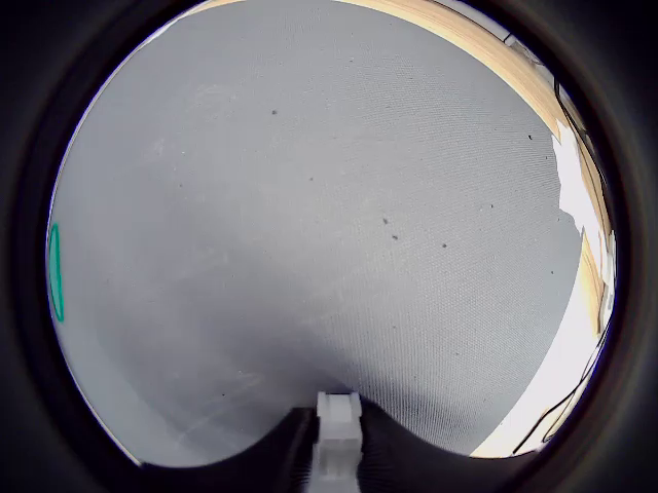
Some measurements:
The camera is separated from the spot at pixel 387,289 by 0.08m.
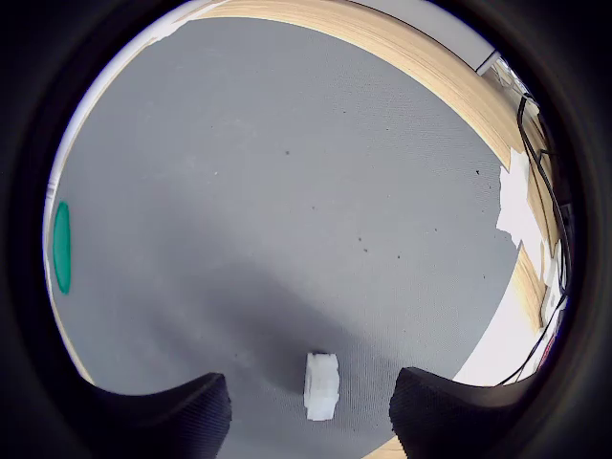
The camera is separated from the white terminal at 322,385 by 0.08m.
